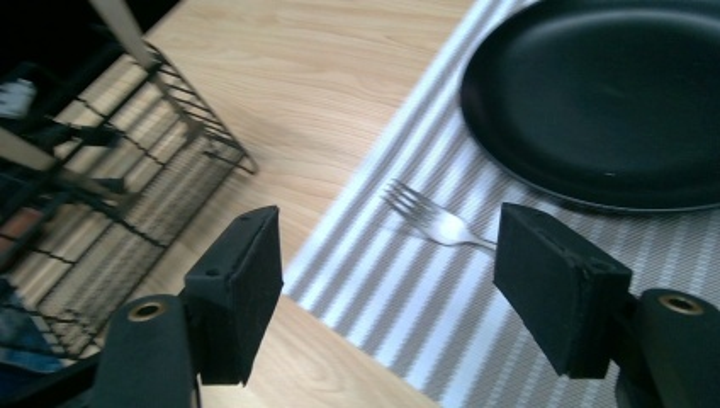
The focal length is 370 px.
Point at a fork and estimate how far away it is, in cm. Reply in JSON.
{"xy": [444, 226], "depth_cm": 25.7}
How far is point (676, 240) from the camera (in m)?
0.208
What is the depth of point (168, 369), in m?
0.052
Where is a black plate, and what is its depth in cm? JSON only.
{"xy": [591, 89], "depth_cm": 26.9}
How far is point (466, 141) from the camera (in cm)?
28.7
